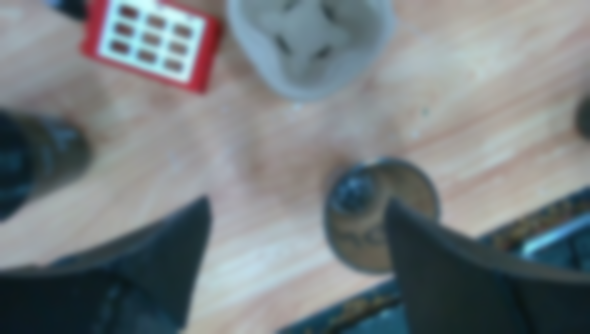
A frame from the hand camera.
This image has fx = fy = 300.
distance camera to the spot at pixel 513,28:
31cm.
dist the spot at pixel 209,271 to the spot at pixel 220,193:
8cm.
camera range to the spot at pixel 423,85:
31cm.
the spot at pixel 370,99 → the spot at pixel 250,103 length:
12cm.
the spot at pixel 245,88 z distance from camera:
29cm.
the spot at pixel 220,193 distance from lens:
30cm.
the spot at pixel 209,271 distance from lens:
31cm.
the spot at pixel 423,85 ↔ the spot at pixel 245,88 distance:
18cm.
